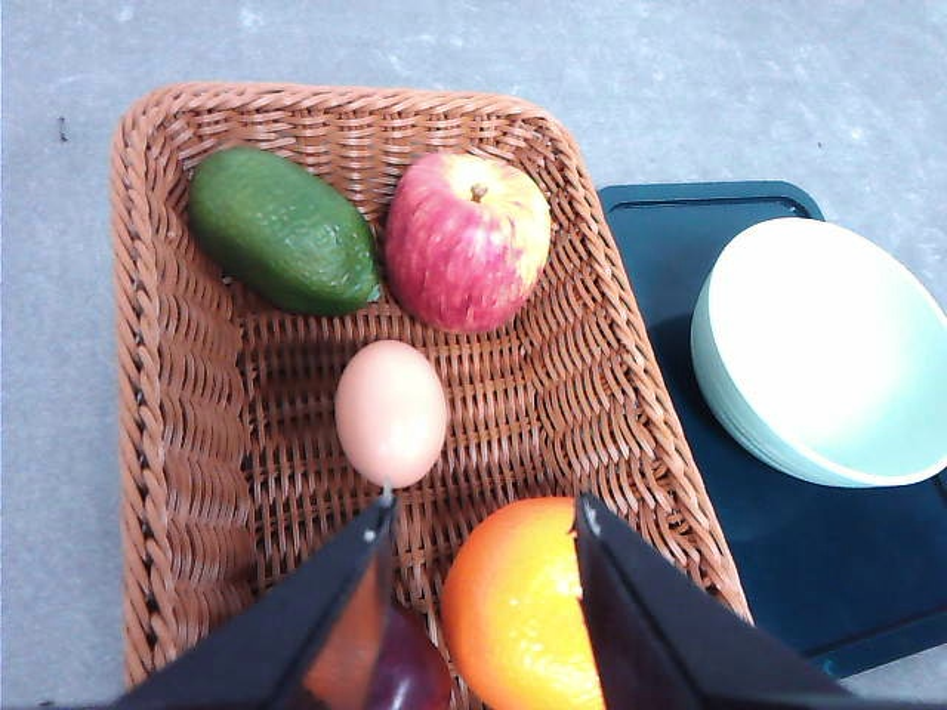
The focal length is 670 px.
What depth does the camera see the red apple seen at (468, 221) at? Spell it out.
Two hundred sixty-one millimetres.
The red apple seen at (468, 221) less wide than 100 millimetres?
Yes.
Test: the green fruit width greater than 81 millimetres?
No.
